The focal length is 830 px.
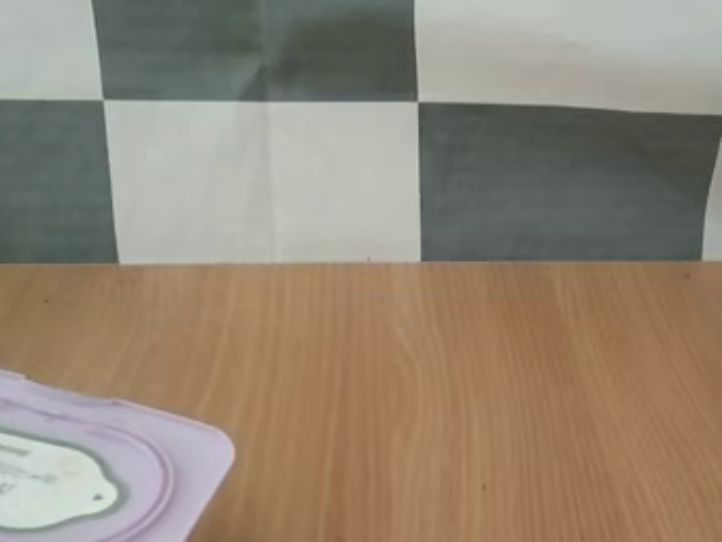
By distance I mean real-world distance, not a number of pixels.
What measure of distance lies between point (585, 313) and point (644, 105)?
0.110 meters

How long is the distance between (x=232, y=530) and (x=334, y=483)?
0.131ft

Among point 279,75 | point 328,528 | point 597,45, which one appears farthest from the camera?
point 279,75

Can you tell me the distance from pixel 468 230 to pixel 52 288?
0.211 metres

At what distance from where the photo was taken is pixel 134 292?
1.409 feet

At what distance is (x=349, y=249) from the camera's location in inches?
17.73

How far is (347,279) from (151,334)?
0.100m

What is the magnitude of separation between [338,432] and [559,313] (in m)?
0.136

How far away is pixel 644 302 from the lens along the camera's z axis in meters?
0.404

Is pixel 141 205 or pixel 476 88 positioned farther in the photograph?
pixel 141 205

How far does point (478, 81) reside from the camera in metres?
0.421

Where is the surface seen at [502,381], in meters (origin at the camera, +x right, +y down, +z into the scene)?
(0.061, 0.048, 0.352)

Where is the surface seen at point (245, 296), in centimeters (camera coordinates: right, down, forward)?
(-5.6, 1.4, 42.3)

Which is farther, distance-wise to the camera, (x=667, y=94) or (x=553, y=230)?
(x=553, y=230)

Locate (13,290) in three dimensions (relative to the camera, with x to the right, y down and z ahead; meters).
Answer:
(-0.168, 0.011, 0.434)

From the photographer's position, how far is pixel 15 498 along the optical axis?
213mm

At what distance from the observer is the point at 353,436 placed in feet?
1.062

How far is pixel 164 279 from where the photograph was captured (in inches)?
17.31

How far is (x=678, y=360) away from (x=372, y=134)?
19.2 cm

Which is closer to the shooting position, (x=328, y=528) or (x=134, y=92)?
(x=328, y=528)

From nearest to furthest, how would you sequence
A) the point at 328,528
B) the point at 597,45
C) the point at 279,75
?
1. the point at 328,528
2. the point at 597,45
3. the point at 279,75

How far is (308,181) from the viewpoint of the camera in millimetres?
445

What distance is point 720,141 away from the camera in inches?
16.26
